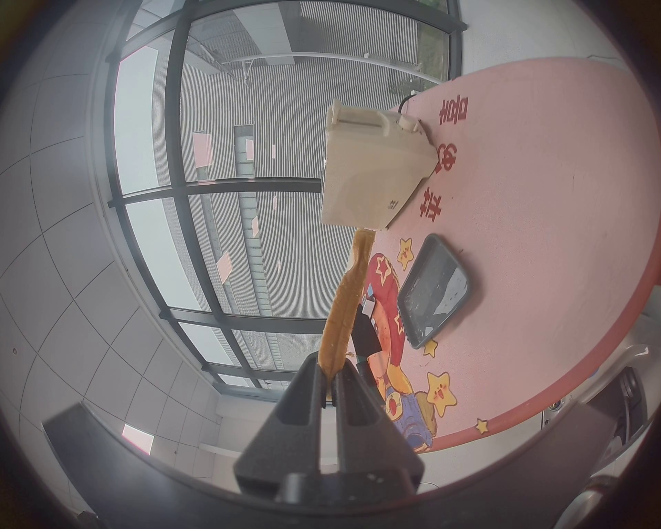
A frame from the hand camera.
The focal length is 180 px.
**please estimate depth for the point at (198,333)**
approximately 206.0 centimetres

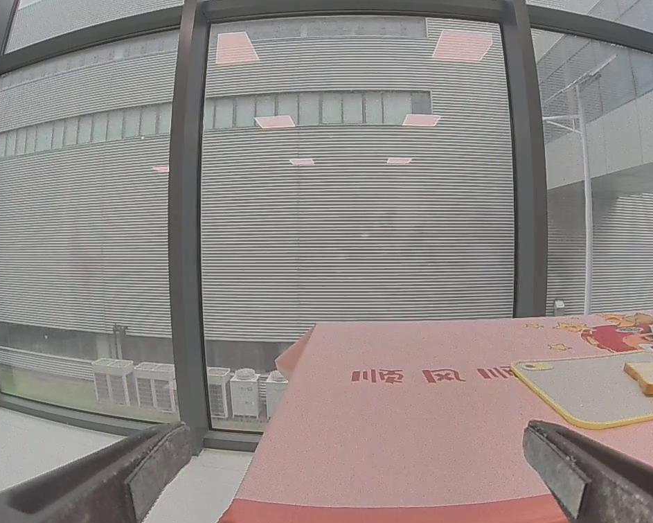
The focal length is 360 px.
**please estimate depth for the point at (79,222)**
approximately 157.1 centimetres

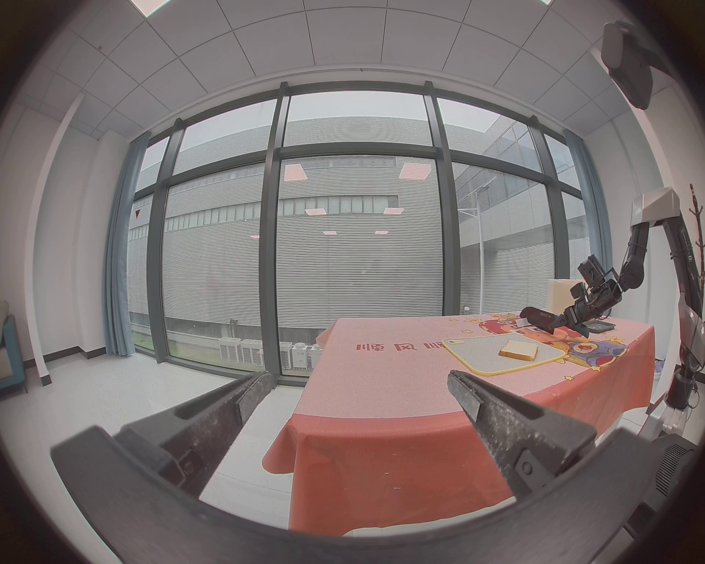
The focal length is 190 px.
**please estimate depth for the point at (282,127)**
approximately 145.4 centimetres

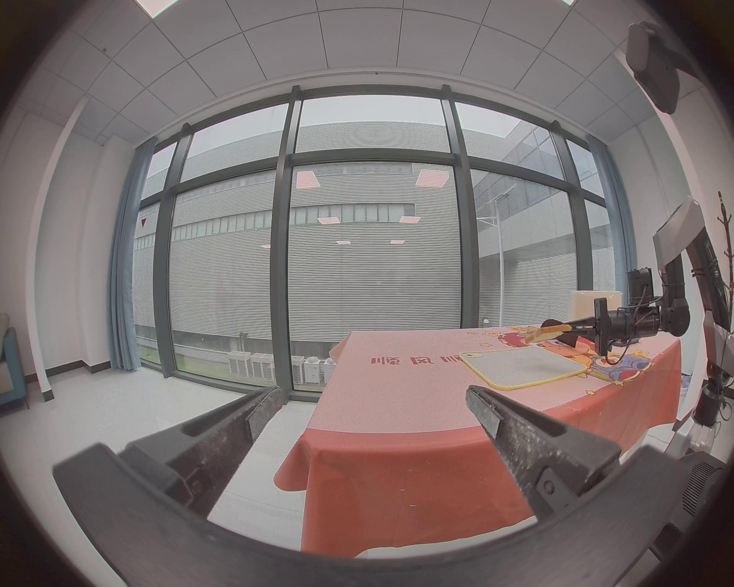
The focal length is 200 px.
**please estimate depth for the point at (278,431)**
approximately 113.4 centimetres

